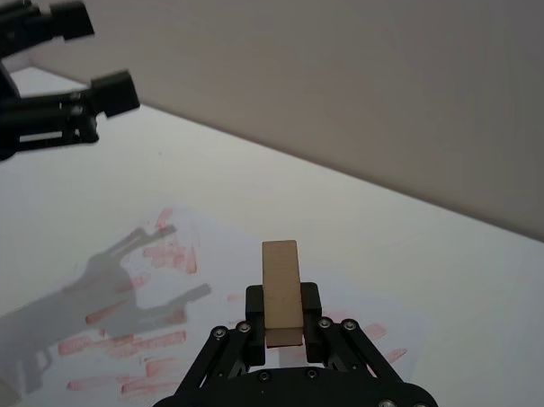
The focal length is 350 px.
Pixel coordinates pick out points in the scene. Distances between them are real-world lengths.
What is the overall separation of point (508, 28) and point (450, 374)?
31.5cm

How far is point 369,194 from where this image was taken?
434 millimetres

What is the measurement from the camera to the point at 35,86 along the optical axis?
0.660 metres

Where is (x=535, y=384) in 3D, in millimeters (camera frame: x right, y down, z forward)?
(231, 159, 305)

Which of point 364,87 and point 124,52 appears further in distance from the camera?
point 124,52

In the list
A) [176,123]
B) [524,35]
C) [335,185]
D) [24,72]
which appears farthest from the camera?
[24,72]

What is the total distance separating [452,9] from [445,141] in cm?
13.2

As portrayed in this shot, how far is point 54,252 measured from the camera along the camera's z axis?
14.94 inches

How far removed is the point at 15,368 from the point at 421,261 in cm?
39.2

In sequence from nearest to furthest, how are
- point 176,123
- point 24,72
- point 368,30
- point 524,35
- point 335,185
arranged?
point 524,35
point 368,30
point 335,185
point 176,123
point 24,72

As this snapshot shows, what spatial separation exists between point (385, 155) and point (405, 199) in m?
0.060

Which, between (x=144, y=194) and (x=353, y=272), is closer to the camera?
(x=353, y=272)

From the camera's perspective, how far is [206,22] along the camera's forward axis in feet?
1.604

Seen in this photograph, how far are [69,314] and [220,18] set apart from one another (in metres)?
0.400

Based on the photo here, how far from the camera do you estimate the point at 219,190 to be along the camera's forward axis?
44.1cm

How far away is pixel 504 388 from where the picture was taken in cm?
30.3

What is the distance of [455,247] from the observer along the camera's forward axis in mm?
385

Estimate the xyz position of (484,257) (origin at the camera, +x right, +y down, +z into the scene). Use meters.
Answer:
(0.230, 0.058, 0.377)

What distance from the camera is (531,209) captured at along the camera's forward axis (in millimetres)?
374

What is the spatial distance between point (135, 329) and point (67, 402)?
7.1 centimetres

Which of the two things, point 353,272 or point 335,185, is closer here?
point 353,272

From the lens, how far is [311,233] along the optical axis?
15.71 inches

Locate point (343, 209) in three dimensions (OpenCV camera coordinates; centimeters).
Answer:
(8.5, 0.8, 42.1)
